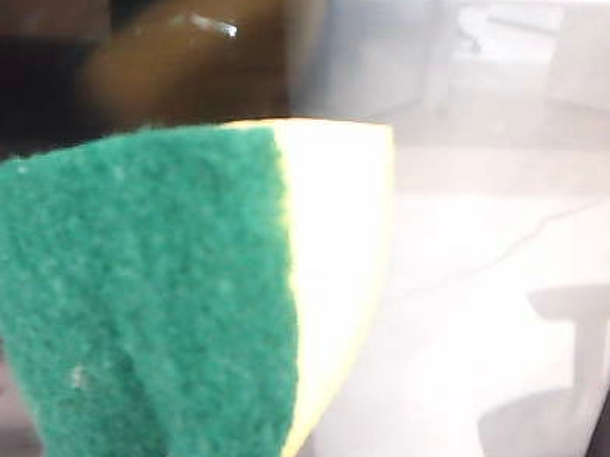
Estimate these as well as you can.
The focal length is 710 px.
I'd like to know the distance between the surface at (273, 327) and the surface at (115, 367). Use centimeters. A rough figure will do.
Approx. 2cm
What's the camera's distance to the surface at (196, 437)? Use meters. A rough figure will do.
Approx. 0.08m
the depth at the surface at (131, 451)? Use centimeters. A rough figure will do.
Approx. 10cm
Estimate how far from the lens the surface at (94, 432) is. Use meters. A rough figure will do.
Approx. 0.09m
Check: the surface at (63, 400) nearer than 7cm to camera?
No
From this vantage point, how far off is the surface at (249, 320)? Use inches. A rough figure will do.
Approx. 3in
